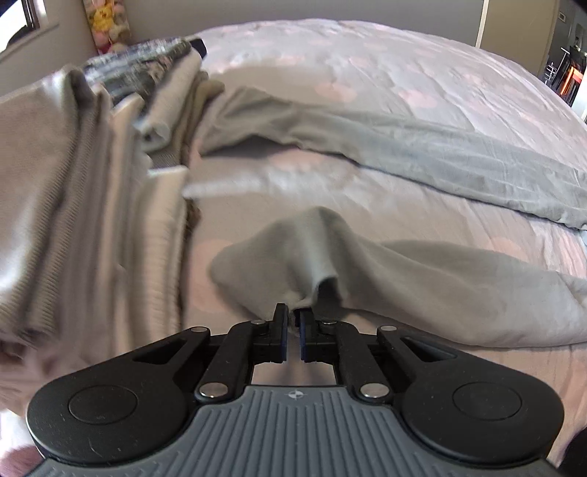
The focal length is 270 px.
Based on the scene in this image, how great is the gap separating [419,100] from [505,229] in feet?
0.92

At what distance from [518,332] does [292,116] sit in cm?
35.3

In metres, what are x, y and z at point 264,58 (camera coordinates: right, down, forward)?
(-0.069, -0.423, 0.512)

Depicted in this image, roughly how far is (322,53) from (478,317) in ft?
2.04

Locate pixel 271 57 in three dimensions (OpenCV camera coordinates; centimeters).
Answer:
(-5.3, -42.4, 51.1)

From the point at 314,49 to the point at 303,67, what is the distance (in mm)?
145

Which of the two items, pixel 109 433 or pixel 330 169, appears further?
pixel 330 169

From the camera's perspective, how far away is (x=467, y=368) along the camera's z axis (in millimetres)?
61

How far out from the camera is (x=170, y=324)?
7.39 inches

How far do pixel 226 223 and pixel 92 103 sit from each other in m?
0.17

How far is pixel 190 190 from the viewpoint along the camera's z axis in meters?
0.29

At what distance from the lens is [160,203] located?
0.22 meters

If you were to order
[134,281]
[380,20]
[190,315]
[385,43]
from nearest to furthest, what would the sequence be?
[134,281]
[190,315]
[385,43]
[380,20]

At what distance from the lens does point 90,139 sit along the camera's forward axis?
0.424 feet

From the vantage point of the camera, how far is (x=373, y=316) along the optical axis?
7.89 inches

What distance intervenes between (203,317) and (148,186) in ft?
0.43

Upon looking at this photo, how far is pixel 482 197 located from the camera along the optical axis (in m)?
0.28

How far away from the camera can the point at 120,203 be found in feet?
0.53

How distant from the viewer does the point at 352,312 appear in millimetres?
203

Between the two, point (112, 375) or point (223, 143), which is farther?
point (223, 143)

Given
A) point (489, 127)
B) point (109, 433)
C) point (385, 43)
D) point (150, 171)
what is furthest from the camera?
point (385, 43)

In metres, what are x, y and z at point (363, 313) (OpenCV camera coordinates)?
(0.053, 0.053, 0.202)

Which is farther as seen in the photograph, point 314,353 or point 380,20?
point 380,20
